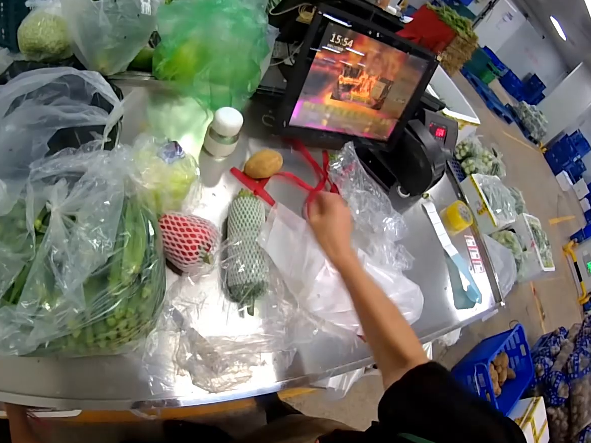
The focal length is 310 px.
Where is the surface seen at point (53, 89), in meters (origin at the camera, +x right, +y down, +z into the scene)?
(-0.513, -0.281, 0.466)

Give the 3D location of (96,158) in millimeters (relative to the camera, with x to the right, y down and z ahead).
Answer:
(-323, -102, 423)

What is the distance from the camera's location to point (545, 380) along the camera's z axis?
1.632 metres

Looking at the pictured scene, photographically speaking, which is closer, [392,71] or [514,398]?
[392,71]

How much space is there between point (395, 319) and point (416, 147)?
2.213 feet

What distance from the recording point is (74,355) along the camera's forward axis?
0.334 m

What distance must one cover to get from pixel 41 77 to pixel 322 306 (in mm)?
711

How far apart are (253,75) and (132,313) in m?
0.644

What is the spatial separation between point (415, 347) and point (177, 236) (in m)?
0.413

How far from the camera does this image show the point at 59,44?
0.535 m

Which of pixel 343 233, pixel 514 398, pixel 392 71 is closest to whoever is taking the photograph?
pixel 343 233

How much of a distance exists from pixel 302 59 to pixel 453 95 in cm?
148.1

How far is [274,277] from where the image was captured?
57.5cm

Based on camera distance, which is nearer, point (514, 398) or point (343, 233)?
point (343, 233)

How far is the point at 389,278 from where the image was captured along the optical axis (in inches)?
27.01

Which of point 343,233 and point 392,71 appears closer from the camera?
point 343,233

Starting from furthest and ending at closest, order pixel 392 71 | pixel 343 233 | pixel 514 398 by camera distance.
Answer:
pixel 514 398 > pixel 392 71 > pixel 343 233

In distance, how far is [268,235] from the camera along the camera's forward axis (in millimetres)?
585

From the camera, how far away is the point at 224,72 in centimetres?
65.5

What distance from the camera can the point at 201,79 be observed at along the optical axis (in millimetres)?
686

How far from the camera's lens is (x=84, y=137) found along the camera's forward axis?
0.481m

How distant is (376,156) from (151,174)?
0.742m

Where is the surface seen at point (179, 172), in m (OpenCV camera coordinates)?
(-0.205, -0.087, 0.517)
